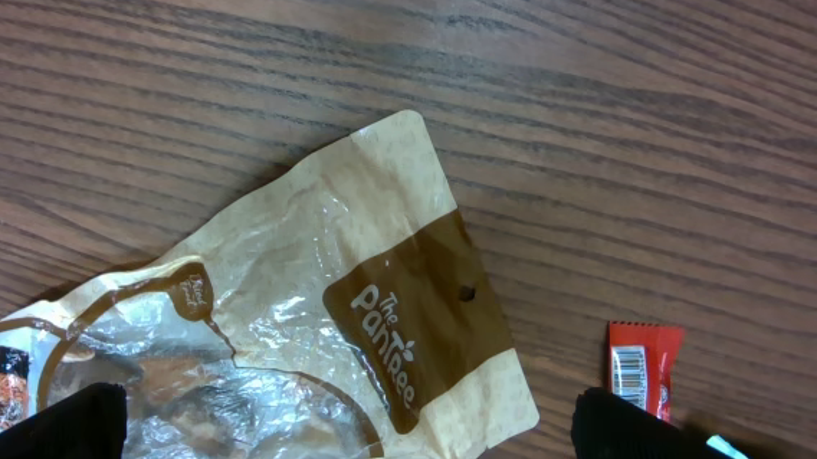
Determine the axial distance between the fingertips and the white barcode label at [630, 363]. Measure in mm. 88 millimetres more.
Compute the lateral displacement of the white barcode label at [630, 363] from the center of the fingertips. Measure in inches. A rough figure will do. 5 inches to the right to line up with the white barcode label at [630, 363].
